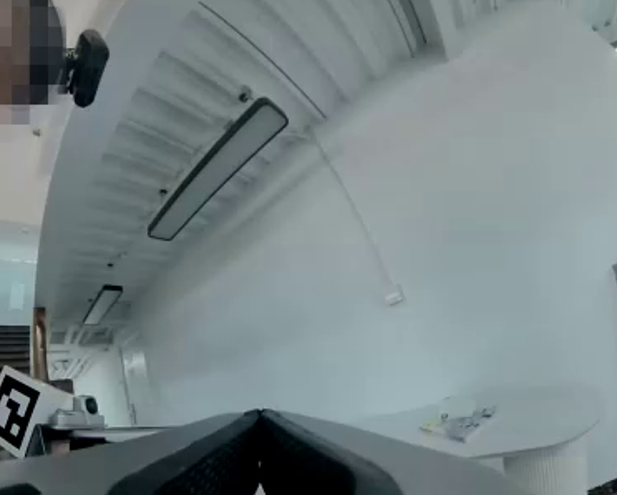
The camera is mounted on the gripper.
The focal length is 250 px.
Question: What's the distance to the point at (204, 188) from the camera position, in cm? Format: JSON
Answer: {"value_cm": 139}

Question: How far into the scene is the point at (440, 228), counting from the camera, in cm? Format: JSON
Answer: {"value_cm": 120}

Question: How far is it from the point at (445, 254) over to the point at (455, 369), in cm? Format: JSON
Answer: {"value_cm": 53}

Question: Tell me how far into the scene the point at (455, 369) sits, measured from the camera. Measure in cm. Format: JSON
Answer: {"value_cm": 102}

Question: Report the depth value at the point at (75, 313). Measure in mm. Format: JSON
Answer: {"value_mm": 2544}

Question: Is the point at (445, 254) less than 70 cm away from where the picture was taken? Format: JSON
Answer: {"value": false}

